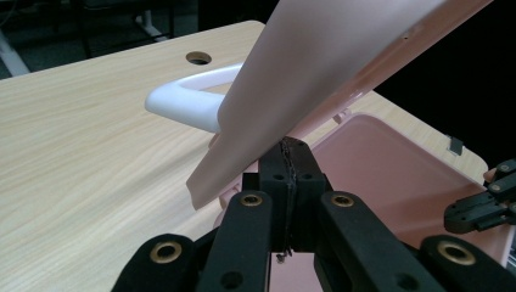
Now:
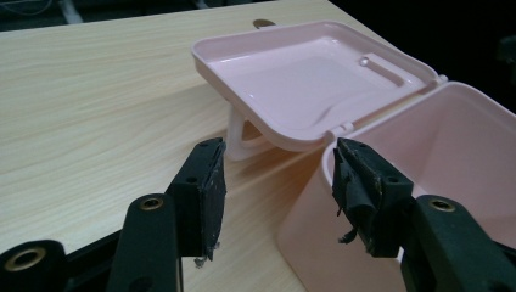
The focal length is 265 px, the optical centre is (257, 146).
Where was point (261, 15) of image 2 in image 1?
[195, 47]
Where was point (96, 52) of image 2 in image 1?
[11, 113]
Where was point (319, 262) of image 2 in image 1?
out of view
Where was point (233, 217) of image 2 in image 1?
hidden
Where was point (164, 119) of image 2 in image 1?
[90, 178]
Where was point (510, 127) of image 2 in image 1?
[412, 149]
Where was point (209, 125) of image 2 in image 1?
[139, 177]
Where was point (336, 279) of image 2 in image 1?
out of view
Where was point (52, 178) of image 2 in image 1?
out of view
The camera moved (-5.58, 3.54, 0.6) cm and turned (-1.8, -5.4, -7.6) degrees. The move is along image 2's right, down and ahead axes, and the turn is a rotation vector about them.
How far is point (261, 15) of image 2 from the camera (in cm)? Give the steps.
Same point in image 1: (195, 47)
Lens distortion: small
Without the rotation = (195, 47) rotated by (1.8, 5.4, 7.6) degrees = (234, 33)
Disparity in x = 234 − 261 = -27 px
Pixels from centre = 234 − 257 = -23 px
Depth = (focal length × move right − pixels from centre × move ahead) / disparity = (265 × (-5.58) − (-23) × 0.6) / (-27) = (-1478.7 − (-13.8)) / (-27) = -1464.9 / (-27) = 54.3 cm
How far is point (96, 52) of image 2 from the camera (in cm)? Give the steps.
Same point in image 1: (11, 113)
Lens distortion: small
Without the rotation = (11, 113) rotated by (1.8, 5.4, 7.6) degrees = (59, 79)
Disparity in x = 59 − 96 = -37 px
Pixels from centre = 59 − 257 = -198 px
Depth = (focal length × move right − pixels from centre × move ahead) / disparity = (265 × (-5.58) − (-198) × 0.6) / (-37) = (-1478.7 − (-118.8)) / (-37) = -1359.9 / (-37) = 36.8 cm
